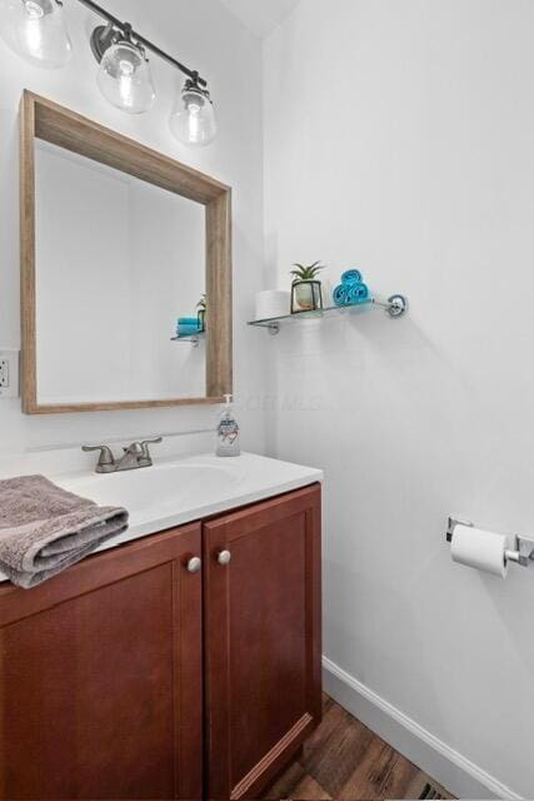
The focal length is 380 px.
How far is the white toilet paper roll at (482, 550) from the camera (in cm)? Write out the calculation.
Endpoints: (449, 545), (506, 561)
True size: about 14.3 cm
Size in pixels = sqrt((506 - 449)^2 + (561 - 545)^2) = 59 px
Distance from the camera = focal length * true size / size in pixels = 380 * 14.3 / 59 = 92.1 cm
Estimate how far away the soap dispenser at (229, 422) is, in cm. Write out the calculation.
Endpoints: (228, 394), (228, 457)
True size: about 21.8 cm
Size in pixels = 457 - 394 = 63 px
Distance from the camera = focal length * true size / size in pixels = 380 * 21.8 / 63 = 131.5 cm
